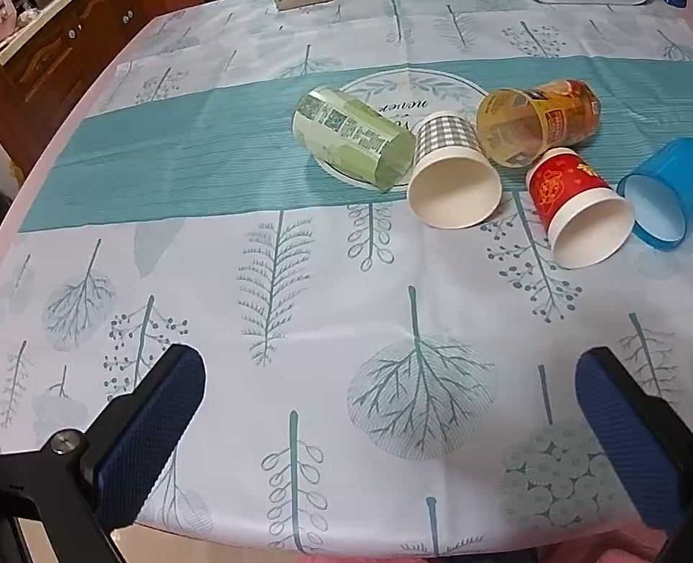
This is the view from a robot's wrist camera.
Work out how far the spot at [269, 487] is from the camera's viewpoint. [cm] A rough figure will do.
Looking through the camera, the spot at [269, 487] is about 31 centimetres away.

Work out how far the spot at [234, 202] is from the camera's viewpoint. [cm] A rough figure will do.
Looking through the camera, the spot at [234, 202] is about 47 centimetres away.

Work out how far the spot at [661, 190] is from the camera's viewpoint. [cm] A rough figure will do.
Looking through the camera, the spot at [661, 190] is about 31 centimetres away.

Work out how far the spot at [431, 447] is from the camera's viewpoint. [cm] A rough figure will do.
Looking through the camera, the spot at [431, 447] is about 30 centimetres away.

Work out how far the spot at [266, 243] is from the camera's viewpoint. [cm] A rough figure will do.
Looking through the camera, the spot at [266, 243] is about 43 centimetres away.

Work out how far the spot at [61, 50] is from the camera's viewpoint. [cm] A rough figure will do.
Looking through the camera, the spot at [61, 50] is about 146 centimetres away.

